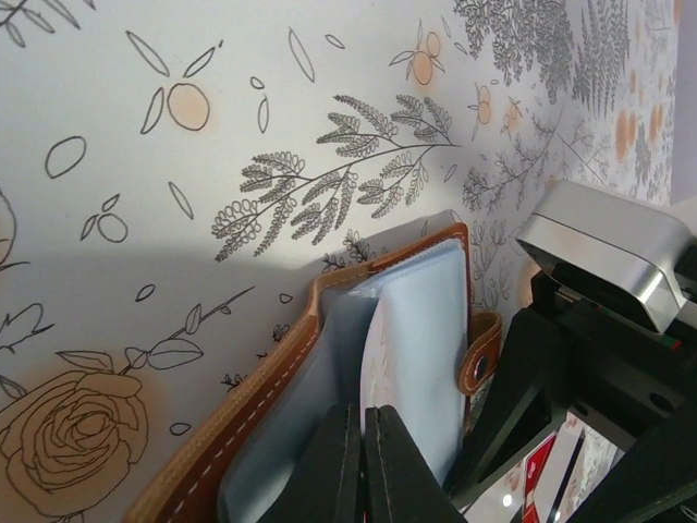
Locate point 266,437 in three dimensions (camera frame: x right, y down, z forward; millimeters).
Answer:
(-18, 39, 104)

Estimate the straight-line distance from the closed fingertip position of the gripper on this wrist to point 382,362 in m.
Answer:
0.04

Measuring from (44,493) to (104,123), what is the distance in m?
0.06

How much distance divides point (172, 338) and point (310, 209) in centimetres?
4.7

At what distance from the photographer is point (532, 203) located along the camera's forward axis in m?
0.24

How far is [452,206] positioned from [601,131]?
21.9 cm

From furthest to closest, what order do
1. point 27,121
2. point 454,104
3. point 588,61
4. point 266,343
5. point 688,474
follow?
point 588,61 > point 454,104 > point 688,474 > point 266,343 > point 27,121

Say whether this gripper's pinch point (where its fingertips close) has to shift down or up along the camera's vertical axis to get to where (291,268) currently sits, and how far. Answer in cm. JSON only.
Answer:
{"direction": "up", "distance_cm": 3.2}

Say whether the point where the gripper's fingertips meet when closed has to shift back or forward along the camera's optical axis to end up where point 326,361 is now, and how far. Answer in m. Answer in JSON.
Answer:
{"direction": "forward", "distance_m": 0.023}

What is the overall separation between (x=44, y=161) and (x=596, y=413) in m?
0.22

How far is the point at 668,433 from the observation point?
144 millimetres

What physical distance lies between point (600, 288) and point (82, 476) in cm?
14.2

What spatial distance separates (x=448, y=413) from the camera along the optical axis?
0.17 m

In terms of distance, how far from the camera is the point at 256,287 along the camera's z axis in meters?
0.11

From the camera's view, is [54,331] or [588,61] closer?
[54,331]

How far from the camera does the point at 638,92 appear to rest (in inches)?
16.26

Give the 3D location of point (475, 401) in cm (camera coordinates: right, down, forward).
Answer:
(5.5, 6.1, 20.5)

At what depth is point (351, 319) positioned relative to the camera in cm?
12.2

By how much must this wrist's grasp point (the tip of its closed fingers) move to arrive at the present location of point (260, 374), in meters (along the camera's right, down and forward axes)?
(-0.023, -0.008, 0.013)

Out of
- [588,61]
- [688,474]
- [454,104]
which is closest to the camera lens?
[688,474]

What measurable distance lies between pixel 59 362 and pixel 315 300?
0.193 feet

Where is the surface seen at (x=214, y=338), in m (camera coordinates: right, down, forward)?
(-0.029, 0.017, 0.103)

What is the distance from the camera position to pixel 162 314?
0.09 m

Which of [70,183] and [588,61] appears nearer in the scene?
[70,183]

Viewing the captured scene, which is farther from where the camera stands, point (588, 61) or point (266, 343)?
point (588, 61)

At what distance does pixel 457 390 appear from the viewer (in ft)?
0.56

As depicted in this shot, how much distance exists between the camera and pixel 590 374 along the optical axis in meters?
0.19
